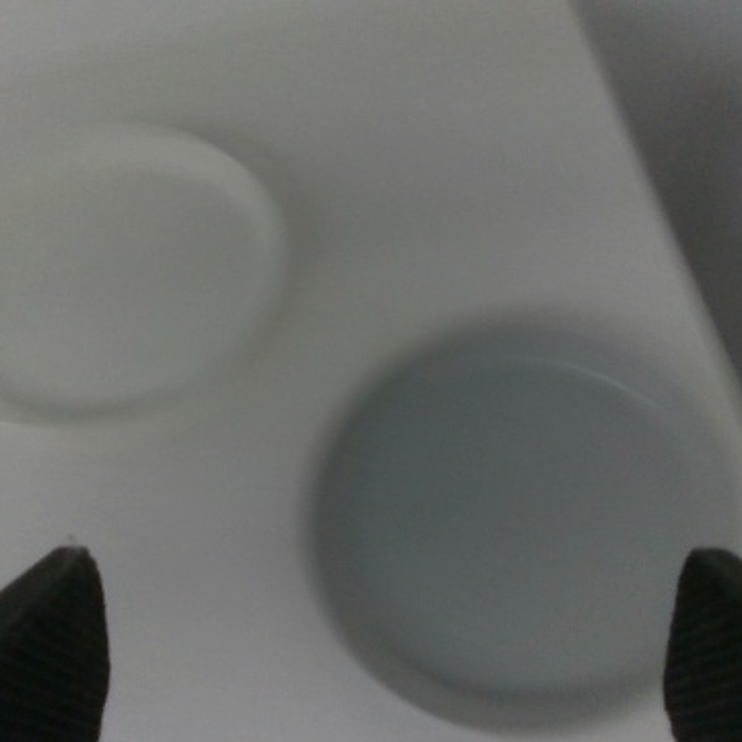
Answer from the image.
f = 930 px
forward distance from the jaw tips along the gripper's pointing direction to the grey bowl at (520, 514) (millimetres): 269
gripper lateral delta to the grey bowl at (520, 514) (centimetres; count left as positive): -7.7
